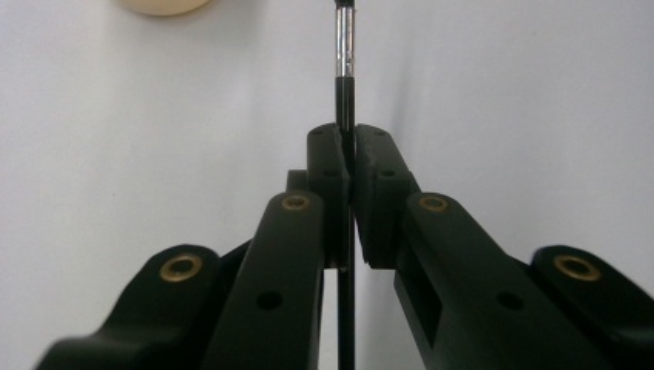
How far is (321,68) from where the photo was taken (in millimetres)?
208

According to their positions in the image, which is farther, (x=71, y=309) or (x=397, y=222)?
(x=71, y=309)

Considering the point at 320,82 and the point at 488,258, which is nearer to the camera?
the point at 488,258

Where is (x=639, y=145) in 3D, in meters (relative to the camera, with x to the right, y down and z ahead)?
(0.174, -0.022, 0.185)

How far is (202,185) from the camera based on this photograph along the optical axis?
0.20 m

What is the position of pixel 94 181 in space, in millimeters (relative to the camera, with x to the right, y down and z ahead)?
(-144, -3, 207)

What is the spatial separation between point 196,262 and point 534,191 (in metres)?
0.18

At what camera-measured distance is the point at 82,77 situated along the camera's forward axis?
221mm

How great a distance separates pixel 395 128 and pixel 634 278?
0.482 ft

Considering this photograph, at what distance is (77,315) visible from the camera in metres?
0.19

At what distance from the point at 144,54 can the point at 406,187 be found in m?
0.21

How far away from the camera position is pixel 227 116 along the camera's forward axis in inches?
8.17

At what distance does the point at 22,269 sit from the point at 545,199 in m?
0.31

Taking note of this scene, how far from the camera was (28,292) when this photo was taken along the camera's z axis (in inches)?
7.74

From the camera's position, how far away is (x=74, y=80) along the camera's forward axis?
8.70 inches

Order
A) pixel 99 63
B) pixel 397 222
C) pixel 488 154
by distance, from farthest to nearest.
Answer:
pixel 99 63
pixel 488 154
pixel 397 222

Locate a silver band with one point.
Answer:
(344, 53)

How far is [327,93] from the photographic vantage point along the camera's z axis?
0.20m
